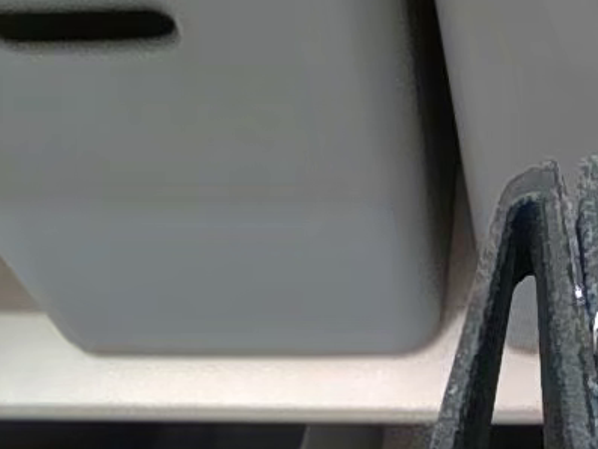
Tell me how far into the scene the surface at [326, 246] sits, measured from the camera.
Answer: 49.2 cm.
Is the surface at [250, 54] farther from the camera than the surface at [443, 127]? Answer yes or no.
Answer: No.
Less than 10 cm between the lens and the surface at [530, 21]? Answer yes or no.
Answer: No.
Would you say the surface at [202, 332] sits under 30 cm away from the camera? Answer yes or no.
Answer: No.
